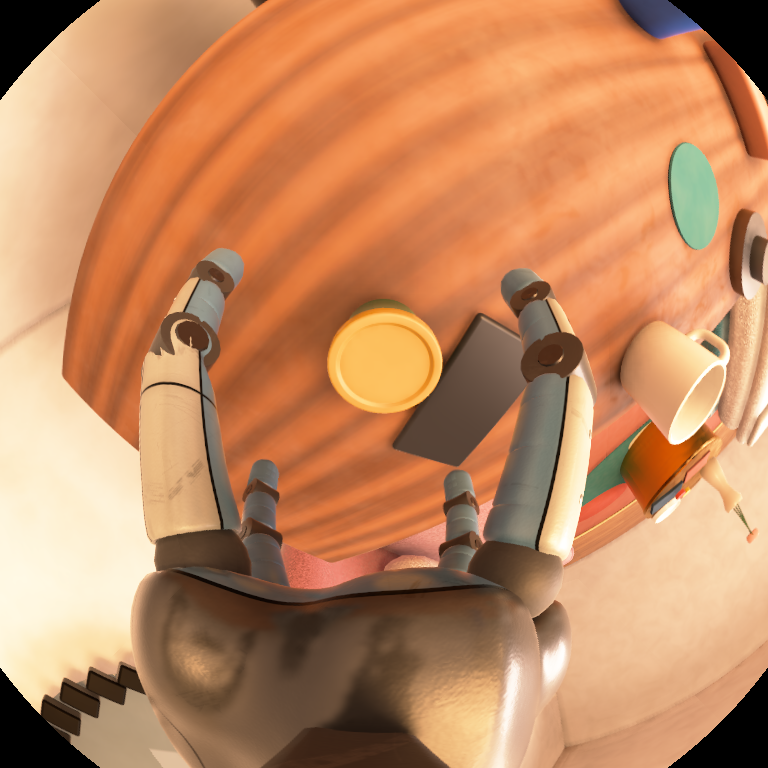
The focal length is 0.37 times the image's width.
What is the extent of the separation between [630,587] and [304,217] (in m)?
4.951

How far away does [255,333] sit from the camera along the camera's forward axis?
0.195m

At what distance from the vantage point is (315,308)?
0.187m

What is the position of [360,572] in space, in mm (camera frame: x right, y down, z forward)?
(-89, 713, 925)

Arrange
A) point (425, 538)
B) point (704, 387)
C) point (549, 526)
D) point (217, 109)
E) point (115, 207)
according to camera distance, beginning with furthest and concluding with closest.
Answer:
point (425, 538), point (704, 387), point (115, 207), point (217, 109), point (549, 526)

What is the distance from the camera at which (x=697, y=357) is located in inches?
5.14

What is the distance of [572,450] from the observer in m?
0.046

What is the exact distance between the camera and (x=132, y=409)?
23.2 centimetres

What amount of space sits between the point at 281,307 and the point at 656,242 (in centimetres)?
31.8

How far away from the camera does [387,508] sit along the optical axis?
318 millimetres

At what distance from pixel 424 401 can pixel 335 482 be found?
0.454 feet

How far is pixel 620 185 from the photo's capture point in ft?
0.419

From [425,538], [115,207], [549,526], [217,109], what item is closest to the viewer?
[549,526]

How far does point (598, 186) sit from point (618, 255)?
58 mm

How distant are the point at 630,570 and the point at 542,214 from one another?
4.863 m

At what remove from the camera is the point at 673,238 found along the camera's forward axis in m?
0.142

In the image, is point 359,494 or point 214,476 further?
point 359,494

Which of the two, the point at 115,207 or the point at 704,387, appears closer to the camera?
the point at 115,207

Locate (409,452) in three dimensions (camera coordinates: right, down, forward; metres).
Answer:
(0.023, 0.062, 0.253)

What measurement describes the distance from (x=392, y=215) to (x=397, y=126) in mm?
59

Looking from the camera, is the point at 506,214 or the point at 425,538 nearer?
the point at 506,214

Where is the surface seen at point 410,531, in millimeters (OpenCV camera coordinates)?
(36, 200, 354)

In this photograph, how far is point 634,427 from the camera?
4.825 ft
